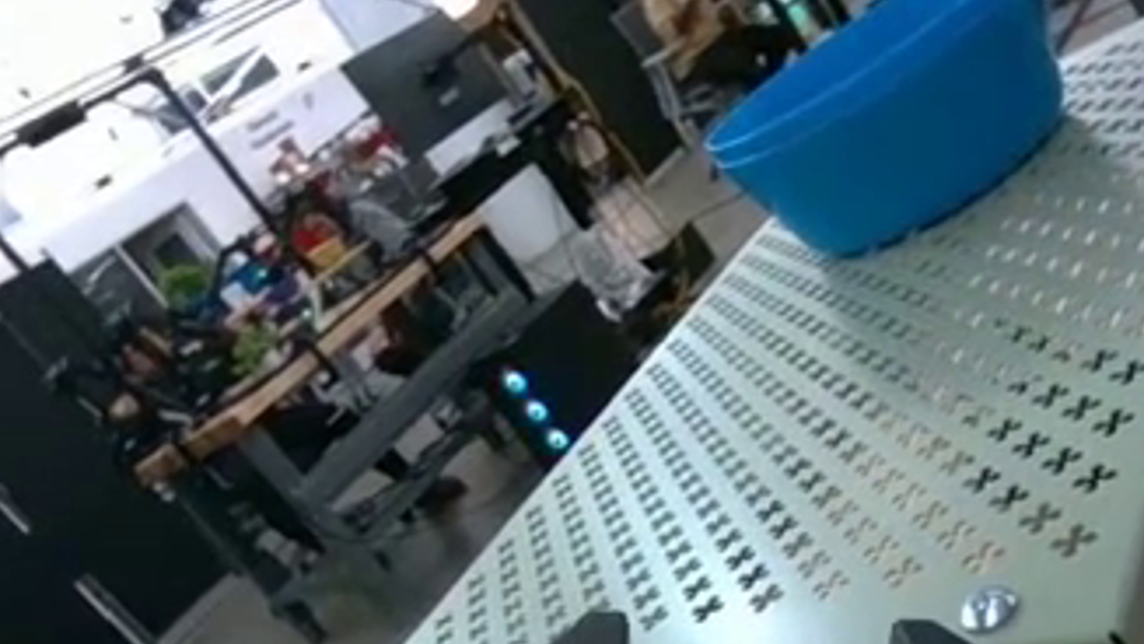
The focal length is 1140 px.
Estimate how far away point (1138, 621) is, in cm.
16.1
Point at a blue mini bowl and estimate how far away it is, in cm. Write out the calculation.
Pixel: (897, 99)
Opposite edges: (765, 208), (1047, 19)
Span in pixels = √((1047 - 765)² + (208 - 19)²) = 339 px
Real span ≈ 10.3 cm
Distance from the camera = focal length · real span / span in pixels = 1140 · 10.3 / 339 = 34.6 cm
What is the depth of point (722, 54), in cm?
464.1
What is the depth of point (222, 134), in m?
4.088
